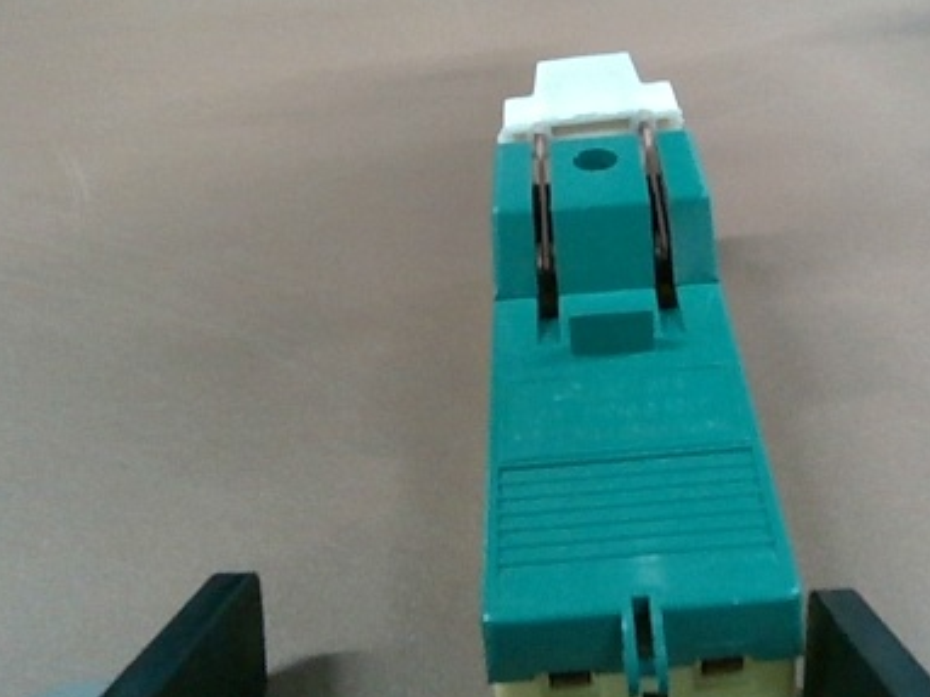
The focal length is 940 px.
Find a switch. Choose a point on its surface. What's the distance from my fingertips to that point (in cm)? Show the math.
Where the fingertips would meet: at (538, 631), depth ≈ 16.4 cm
Switch: at (630, 409), depth ≈ 15.2 cm
Ahead = object depth - fingertip depth = 15.2 - 16.4 = -1.2 cm
Right of the fingertips ≈ 1.6 cm
Down from the fingertips ≈ -4.1 cm
Distance = sqrt(ahead^2 + right^2 + down^2) = sqrt((-1.2)^2 + 1.6^2 + (-4.1)^2) = 4.6 cm
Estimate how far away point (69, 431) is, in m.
0.200
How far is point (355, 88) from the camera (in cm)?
33.6
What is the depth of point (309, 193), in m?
0.277
